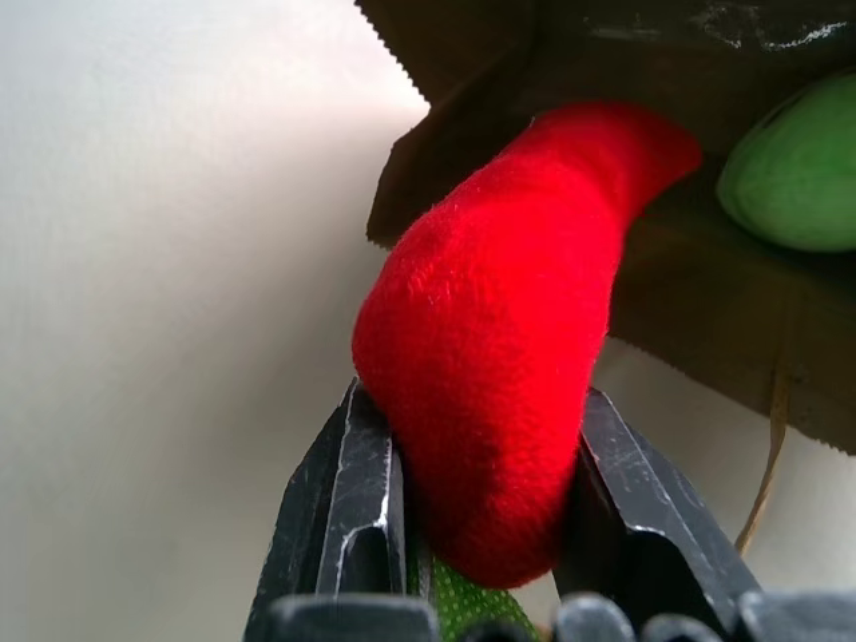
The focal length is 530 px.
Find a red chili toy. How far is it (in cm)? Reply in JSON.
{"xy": [507, 335], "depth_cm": 6.0}
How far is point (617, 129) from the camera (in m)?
0.107
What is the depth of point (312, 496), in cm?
6.0
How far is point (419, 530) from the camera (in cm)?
6.6
